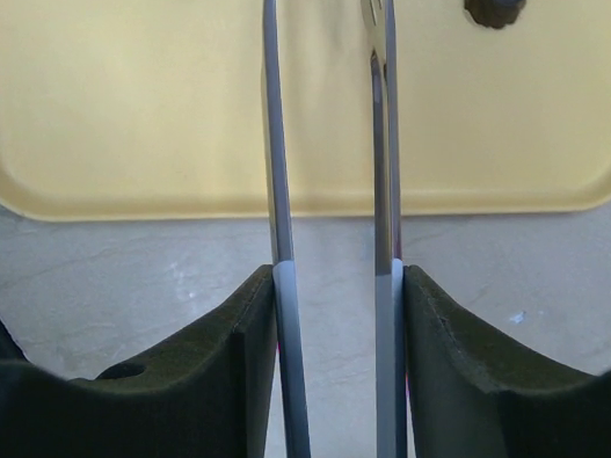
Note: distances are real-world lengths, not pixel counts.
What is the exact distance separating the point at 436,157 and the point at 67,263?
18.3cm

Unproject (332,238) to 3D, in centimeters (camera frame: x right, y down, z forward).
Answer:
(1.3, 0.4, 24.6)

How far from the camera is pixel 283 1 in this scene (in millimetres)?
224

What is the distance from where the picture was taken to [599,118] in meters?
0.231

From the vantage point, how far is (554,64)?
0.227 m

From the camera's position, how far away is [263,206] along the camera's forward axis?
0.239 m

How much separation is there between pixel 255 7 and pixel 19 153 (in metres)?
0.126

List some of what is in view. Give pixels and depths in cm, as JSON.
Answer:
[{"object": "yellow plastic tray", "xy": [77, 75], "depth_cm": 23.1}]

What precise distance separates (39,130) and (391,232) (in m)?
0.179

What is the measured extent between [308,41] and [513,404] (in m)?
0.206

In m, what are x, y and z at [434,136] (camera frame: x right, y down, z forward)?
(0.061, -0.044, 0.234)

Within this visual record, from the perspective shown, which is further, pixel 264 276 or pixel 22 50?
pixel 22 50

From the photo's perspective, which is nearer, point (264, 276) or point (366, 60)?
point (264, 276)

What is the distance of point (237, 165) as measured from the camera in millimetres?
237

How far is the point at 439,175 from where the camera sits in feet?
0.778

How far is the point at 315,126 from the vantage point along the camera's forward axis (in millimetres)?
234

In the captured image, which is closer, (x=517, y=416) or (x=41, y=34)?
(x=517, y=416)

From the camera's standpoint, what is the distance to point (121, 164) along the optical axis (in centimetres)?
23.7
